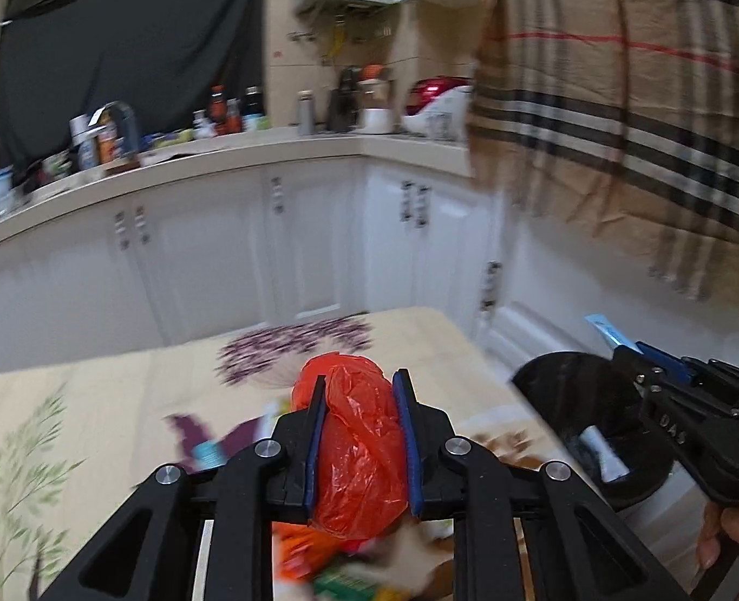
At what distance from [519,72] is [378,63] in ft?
3.988

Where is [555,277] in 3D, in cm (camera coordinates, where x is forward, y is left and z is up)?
(55.9, -35.3, 4.3)

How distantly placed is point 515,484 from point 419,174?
2.889 ft

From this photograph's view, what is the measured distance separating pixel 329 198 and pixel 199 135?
0.773 metres

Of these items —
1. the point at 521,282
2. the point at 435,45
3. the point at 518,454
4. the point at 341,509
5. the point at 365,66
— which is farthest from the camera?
the point at 365,66

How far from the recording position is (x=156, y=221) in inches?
33.34

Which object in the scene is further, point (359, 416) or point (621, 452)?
point (621, 452)

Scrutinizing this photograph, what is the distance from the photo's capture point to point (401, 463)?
0.088 meters

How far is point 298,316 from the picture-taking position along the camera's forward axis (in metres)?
1.281

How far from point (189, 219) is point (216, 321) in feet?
1.269

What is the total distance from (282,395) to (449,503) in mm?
255

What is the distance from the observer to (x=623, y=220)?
36.0cm

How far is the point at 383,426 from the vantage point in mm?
96

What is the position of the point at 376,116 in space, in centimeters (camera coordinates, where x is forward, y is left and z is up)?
(116.7, -3.1, 72.2)

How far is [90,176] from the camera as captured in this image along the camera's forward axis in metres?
0.994

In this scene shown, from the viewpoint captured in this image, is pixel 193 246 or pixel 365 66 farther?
pixel 365 66

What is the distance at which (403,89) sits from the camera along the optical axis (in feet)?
4.154

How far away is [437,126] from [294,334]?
2.666ft

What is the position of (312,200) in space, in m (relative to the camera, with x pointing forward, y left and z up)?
(1.075, 0.190, 0.338)

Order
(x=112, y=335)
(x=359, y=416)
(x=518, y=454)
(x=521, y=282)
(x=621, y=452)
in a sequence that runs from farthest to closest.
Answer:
(x=112, y=335) → (x=521, y=282) → (x=621, y=452) → (x=518, y=454) → (x=359, y=416)

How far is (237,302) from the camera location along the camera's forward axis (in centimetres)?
111.7

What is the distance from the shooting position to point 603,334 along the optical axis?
0.655 ft

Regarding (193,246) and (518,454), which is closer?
(518,454)
